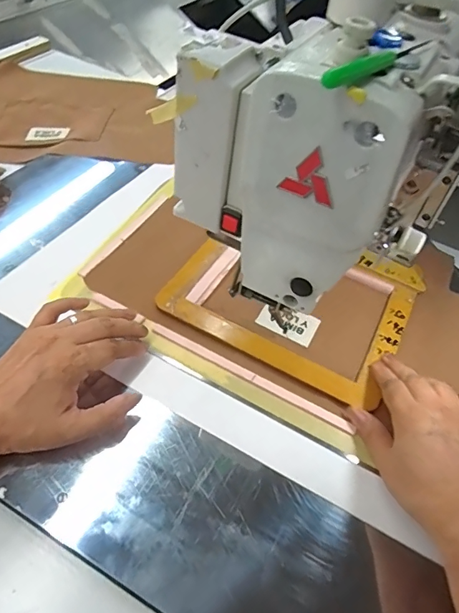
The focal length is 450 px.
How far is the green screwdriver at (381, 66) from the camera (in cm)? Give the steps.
Edges: (322, 85), (431, 41)
Actual size parallel to the image plane ≈ 6.5 cm
Size in the image = √((431 - 322)² + (85 - 41)²) = 118 px
Depth = focal length · actual size / size in the image = 450 · 6.5 / 118 = 24.8 cm
